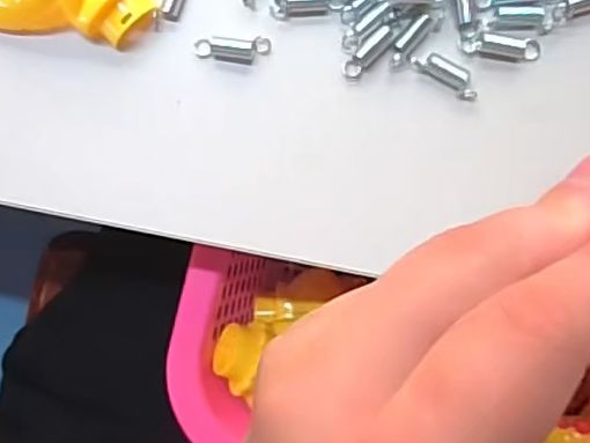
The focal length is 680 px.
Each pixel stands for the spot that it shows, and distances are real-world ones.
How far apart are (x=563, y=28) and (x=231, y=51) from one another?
0.12 meters

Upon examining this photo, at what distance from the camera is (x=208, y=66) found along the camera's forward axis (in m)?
0.25

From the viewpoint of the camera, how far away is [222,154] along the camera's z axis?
0.829ft

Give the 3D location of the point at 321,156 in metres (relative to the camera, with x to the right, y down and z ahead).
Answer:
(0.009, -0.025, 0.255)

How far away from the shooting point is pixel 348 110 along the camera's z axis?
0.836ft

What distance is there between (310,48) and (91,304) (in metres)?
0.28

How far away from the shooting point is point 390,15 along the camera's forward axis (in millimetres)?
247

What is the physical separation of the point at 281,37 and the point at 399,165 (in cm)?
6.5

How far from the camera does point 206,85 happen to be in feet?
0.82

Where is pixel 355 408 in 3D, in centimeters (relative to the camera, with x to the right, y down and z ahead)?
(1.0, 3.4, 13.5)

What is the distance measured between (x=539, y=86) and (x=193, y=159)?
0.425 ft

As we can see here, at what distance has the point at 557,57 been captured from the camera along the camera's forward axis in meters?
0.26

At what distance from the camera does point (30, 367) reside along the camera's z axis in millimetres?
458

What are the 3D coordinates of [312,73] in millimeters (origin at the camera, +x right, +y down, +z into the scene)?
(6, -56, 253)

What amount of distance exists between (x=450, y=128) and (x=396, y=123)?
0.065 feet

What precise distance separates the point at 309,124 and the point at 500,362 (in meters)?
0.14

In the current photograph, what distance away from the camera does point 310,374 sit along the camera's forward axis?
0.14m

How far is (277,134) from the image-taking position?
25.3 cm
